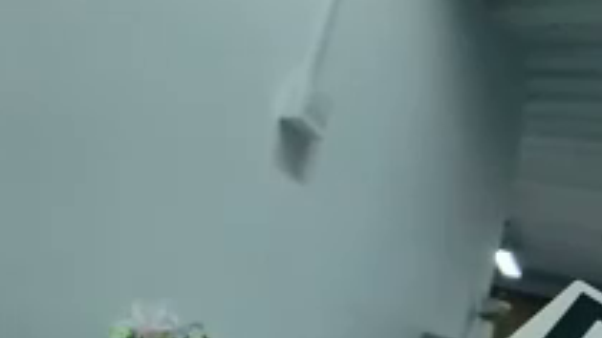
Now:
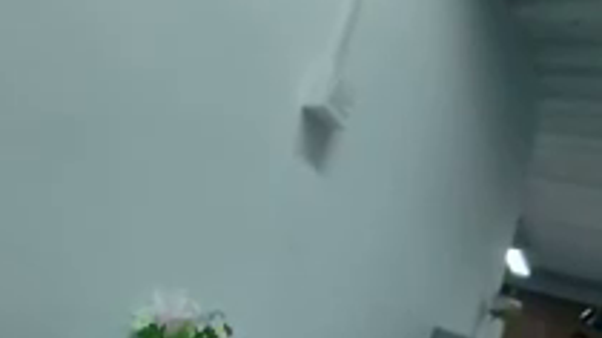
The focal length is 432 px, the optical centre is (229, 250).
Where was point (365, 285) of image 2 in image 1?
[348, 292]
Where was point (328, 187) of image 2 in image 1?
[307, 197]
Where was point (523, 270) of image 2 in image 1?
[513, 272]
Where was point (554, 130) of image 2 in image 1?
[539, 132]
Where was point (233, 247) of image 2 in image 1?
[212, 259]
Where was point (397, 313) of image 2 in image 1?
[382, 319]
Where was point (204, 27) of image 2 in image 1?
[178, 42]
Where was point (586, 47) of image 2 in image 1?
[568, 49]
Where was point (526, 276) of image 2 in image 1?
[516, 277]
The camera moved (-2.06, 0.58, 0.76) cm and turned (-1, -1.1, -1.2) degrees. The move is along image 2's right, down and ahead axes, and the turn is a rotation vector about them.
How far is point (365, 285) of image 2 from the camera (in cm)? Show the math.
Same point in image 1: (348, 292)
Lens distortion: small
With the camera's turn undone = (348, 292) rotated by (1, 1.1, 1.2) degrees = (356, 287)
Disparity in x = 356 - 365 = -9 px, too small to triangulate
Depth by eye ≈ 99.5 cm
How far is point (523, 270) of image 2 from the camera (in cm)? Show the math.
Same point in image 1: (513, 272)
Lens distortion: too large to triangulate
Depth by eye ≈ 421.8 cm
